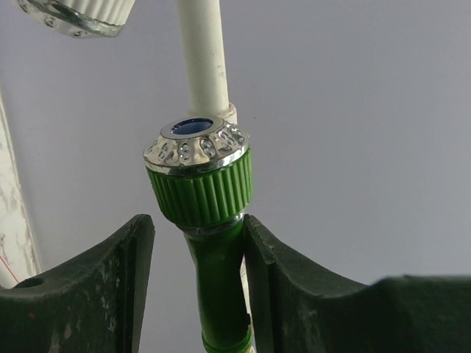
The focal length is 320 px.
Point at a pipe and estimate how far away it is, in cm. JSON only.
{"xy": [213, 82], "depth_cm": 19.1}
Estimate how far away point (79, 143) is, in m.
0.65
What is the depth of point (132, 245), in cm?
10.7
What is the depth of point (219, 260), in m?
0.12
